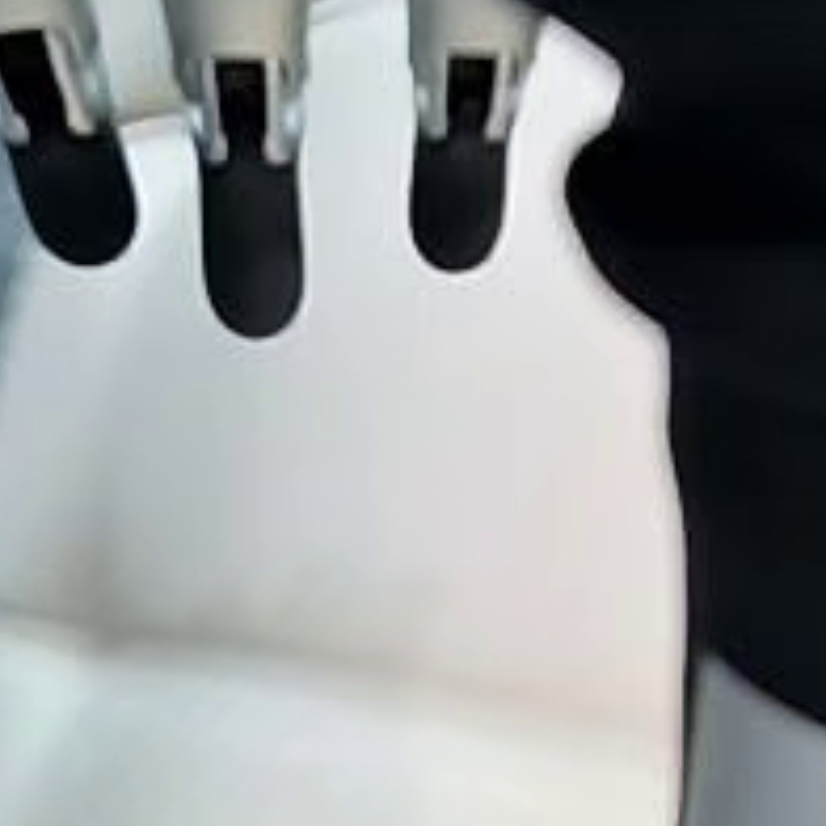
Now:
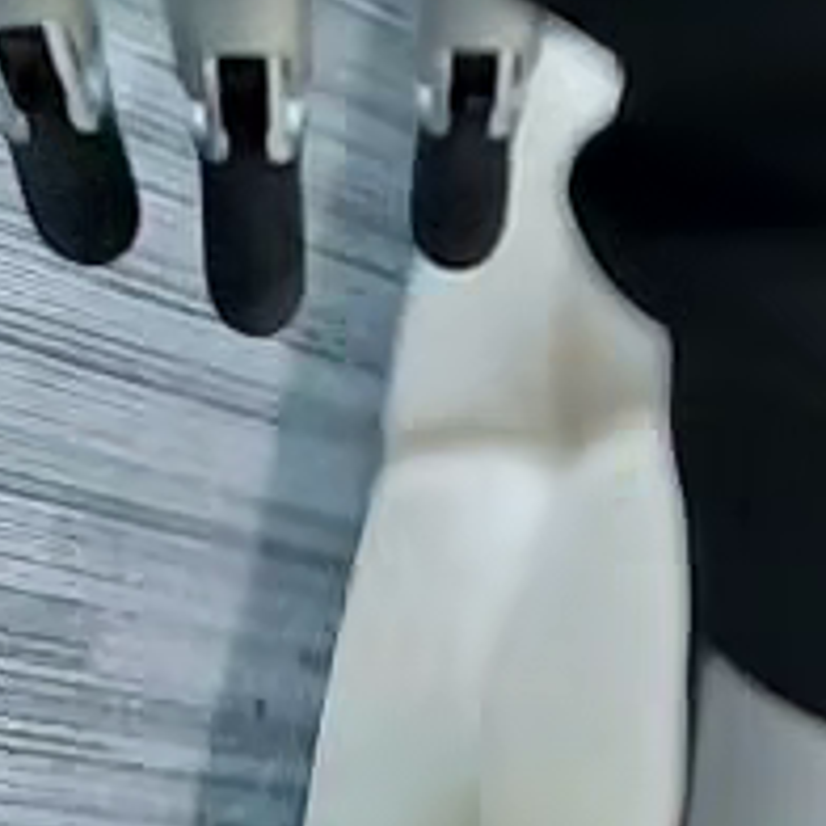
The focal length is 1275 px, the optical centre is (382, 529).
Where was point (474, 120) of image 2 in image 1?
on the gripper
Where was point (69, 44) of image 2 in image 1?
on the gripper
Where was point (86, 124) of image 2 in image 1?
on the gripper
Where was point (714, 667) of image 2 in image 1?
on the gripper
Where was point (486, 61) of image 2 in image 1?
on the gripper
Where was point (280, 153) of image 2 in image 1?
on the gripper
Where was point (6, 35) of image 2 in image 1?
on the gripper
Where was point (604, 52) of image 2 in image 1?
on the gripper
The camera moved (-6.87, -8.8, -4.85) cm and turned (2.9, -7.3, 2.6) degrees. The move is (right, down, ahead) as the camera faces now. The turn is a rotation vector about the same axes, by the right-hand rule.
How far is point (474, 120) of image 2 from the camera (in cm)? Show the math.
Match in image 1: it moves with the camera, so can't triangulate
Estimated depth ≈ 15.8 cm
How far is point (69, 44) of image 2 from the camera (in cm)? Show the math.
Match in image 1: it moves with the camera, so can't triangulate
Estimated depth ≈ 14.5 cm
